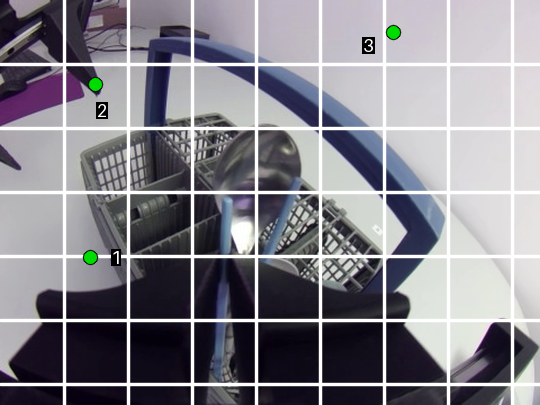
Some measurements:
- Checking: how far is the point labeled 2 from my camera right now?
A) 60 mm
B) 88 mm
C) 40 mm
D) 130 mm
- D) 130 mm
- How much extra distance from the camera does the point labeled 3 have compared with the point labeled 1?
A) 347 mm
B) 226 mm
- B) 226 mm
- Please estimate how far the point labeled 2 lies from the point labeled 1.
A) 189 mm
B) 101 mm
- A) 189 mm
